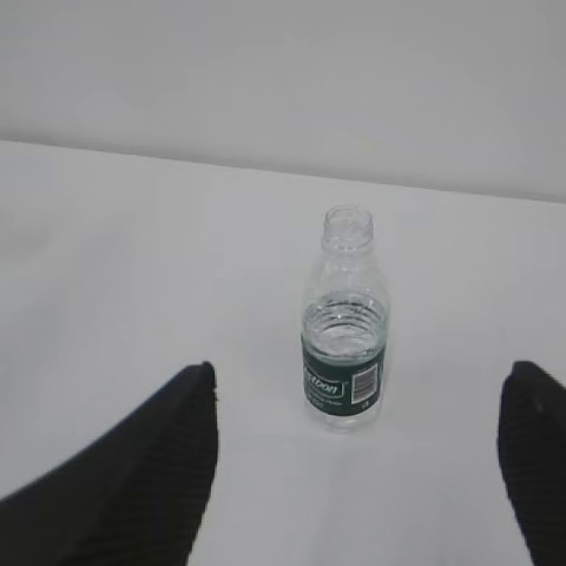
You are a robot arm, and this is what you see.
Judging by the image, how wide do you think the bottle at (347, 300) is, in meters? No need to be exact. ~0.06m
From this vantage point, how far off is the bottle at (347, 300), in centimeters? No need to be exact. ~36cm
